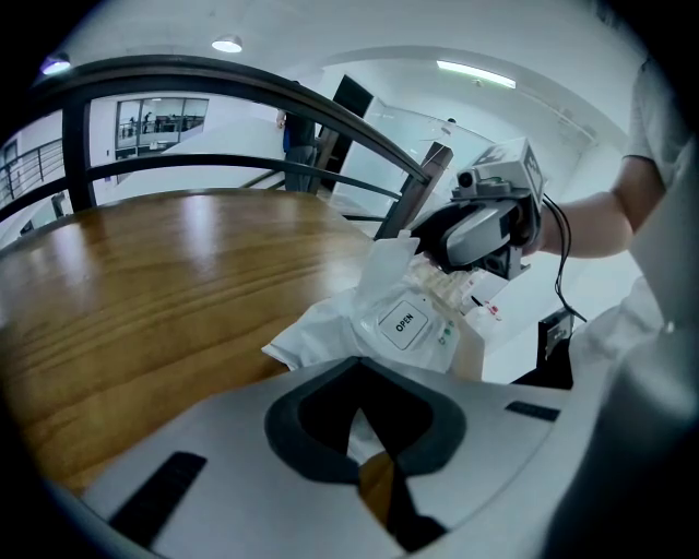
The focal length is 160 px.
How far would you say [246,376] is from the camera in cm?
10.2

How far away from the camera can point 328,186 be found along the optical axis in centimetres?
387.9

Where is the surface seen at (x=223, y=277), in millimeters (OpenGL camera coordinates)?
(-139, 1, -152)

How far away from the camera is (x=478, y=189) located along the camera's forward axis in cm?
14.5

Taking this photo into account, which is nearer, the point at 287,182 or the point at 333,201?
the point at 287,182

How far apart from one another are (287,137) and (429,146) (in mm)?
2566

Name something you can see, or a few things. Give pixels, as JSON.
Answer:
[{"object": "pack", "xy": [382, 329]}, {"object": "dark metal railing", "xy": [274, 99]}]

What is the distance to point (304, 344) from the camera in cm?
12.0

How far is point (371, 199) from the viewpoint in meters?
3.425

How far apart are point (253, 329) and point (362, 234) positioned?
0.317m

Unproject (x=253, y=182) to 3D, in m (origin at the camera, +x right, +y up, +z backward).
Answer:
(-1.104, 1.084, -1.550)

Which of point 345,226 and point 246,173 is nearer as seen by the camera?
point 345,226

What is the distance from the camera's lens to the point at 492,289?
1850 millimetres

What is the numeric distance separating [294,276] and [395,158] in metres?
0.841

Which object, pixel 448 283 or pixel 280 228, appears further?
pixel 448 283

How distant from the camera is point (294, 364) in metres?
0.116

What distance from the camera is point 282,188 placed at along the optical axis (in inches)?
72.95

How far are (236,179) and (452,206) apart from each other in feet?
6.817
